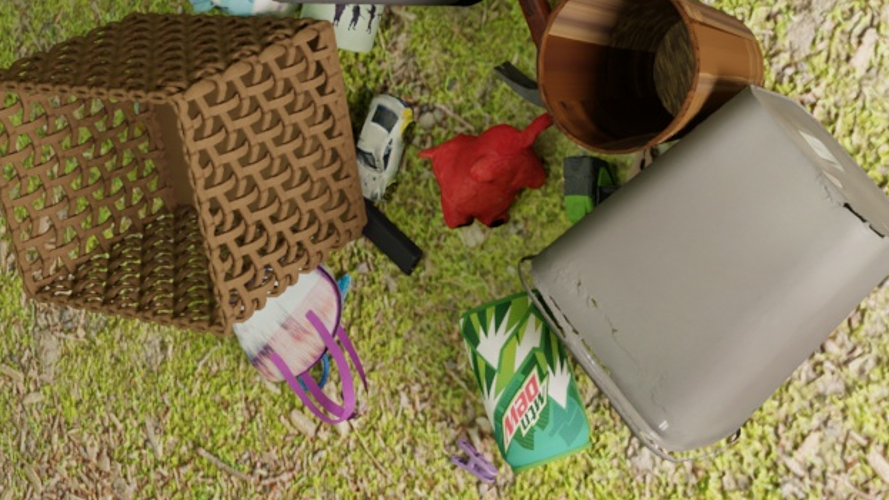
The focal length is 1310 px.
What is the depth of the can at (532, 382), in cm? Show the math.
Edge pixels: (499, 299), (552, 461)
Physical size ≈ 14.8 cm
Size in the image = sqrt((552 - 499)^2 + (461 - 299)^2) = 170 px
Depth = focal length * physical size / size in the image = 1310 * 14.8 / 170 = 114.0 cm
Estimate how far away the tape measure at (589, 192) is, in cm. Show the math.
Edge pixels: (577, 155), (577, 222)
Physical size ≈ 5.7 cm
Size in the image = 222 - 155 = 67 px
Depth = focal length * physical size / size in the image = 1310 * 5.7 / 67 = 111.4 cm
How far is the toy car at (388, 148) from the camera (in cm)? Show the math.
Edge pixels: (393, 96), (366, 199)
Physical size ≈ 10.3 cm
Size in the image = sqrt((393 - 366)^2 + (199 - 96)^2) = 106 px
Depth = focal length * physical size / size in the image = 1310 * 10.3 / 106 = 127.3 cm
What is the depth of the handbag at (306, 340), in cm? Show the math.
Edge pixels: (270, 298), (355, 414)
Physical size ≈ 14.1 cm
Size in the image = sqrt((355 - 270)^2 + (414 - 298)^2) = 144 px
Depth = focal length * physical size / size in the image = 1310 * 14.1 / 144 = 128.3 cm
